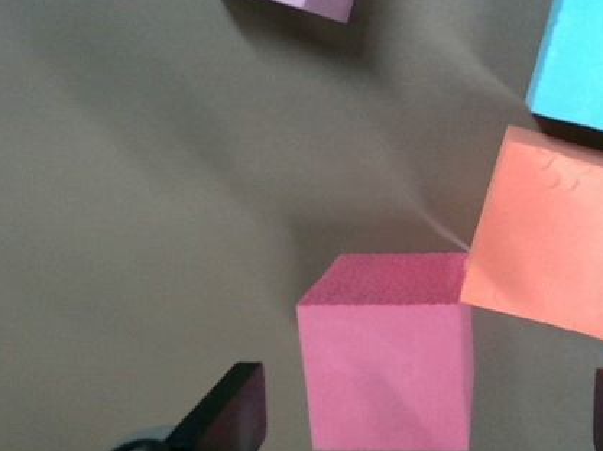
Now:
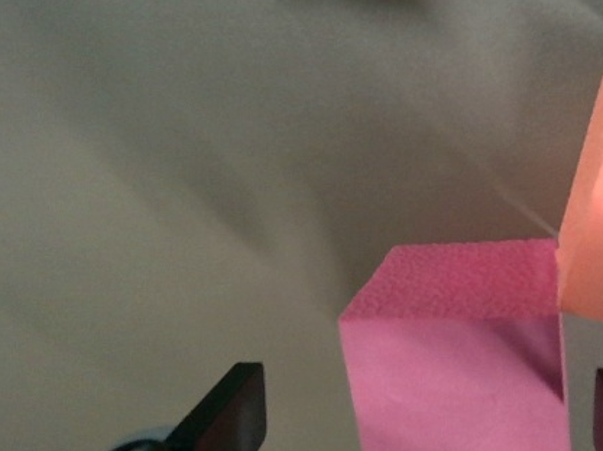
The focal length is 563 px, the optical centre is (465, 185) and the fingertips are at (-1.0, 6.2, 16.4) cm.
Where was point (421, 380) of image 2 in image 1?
[357, 352]
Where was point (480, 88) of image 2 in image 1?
[414, 134]
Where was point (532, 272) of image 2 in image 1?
[446, 275]
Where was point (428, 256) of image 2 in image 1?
[367, 263]
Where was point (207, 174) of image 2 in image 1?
[188, 187]
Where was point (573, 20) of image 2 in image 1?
[486, 87]
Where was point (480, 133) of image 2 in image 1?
[412, 168]
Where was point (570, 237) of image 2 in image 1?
[473, 250]
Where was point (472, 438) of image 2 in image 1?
[394, 398]
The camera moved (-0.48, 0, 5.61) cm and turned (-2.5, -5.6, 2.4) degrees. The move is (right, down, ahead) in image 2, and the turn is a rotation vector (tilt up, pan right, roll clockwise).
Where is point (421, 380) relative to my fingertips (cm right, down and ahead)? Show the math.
In image 1: (357, 352)
Lens distortion: small
Corrected for the turn = (357, 352) rotated by (2.5, 5.6, -2.4) degrees = (420, 327)
Parallax in y = 327 - 380 = -53 px
Pixels from centre = 327 - 185 = 142 px
Depth = (focal length * move down - pixels from centre * move ahead) / parallax = (563 * 0 - 142 * 5.61) / (-53) = (0 - 796.62) / (-53) = -796.62 / (-53) = 15.0 cm
Right of the camera = (x - centre x) * depth / focal length = (421 - 465) * 15.0 / 563 = -1.2 cm
Down from the camera = (y - centre y) * depth / focal length = (380 - 185) * 15.0 / 563 = 5.2 cm
Offset = (right, down, depth) - fingertips = (-1.2, 5.2, 15.0) - (-1.0, 6.2, 16.4) = (-0.2, -1.0, -1.4) cm
Between the fingers? maybe
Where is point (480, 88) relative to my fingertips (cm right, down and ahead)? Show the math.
In image 1: (414, 134)
Lens distortion: small
Corrected for the turn = (414, 134) rotated by (2.5, 5.6, -2.4) degrees = (466, 110)
Parallax in y = 110 - 88 = 22 px
Pixels from centre = 110 - 185 = -75 px
Depth = (focal length * move down - pixels from centre * move ahead) / parallax = (563 * 0 - (-75) * 5.61) / 22 = (0 - (-420.75)) / 22 = 420.75 / 22 = 19.1 cm
Right of the camera = (x - centre x) * depth / focal length = (480 - 465) * 19.1 / 563 = 0.5 cm
Down from the camera = (y - centre y) * depth / focal length = (88 - 185) * 19.1 / 563 = -3.3 cm
Offset = (right, down, depth) - fingertips = (0.5, -3.3, 19.1) - (-1.0, 6.2, 16.4) = (1.5, -9.5, 2.7) cm
Between the fingers? no
